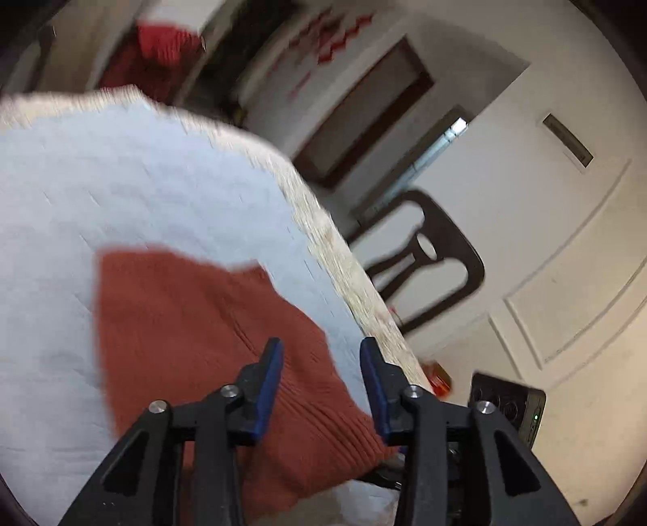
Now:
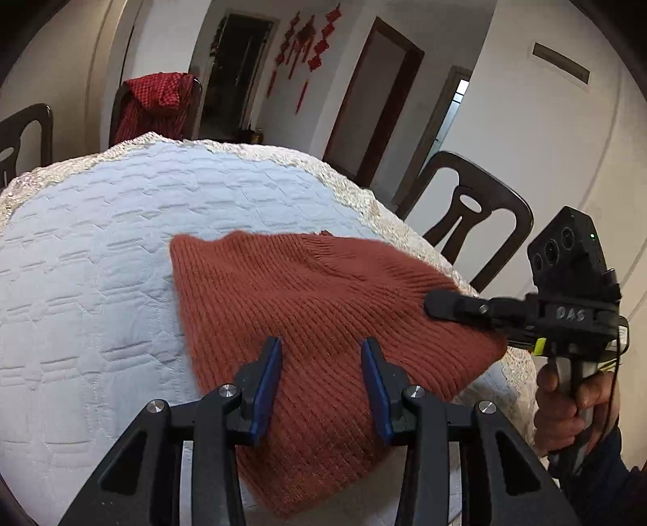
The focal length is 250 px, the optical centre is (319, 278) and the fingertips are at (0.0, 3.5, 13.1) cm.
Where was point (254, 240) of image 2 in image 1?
[181, 266]
